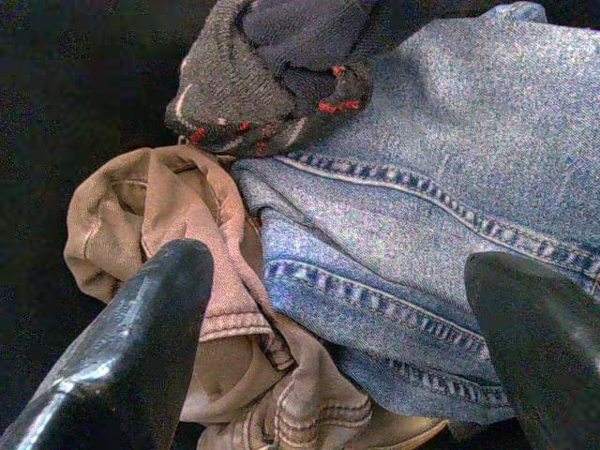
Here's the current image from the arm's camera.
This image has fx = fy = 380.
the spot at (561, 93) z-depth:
15 centimetres.
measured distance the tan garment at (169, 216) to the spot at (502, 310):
13 centimetres.
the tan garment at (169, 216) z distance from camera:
16 centimetres.
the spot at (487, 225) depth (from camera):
17 centimetres.
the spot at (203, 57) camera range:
15 centimetres.
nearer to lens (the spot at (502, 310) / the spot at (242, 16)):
The spot at (502, 310).
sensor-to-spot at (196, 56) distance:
15 centimetres.
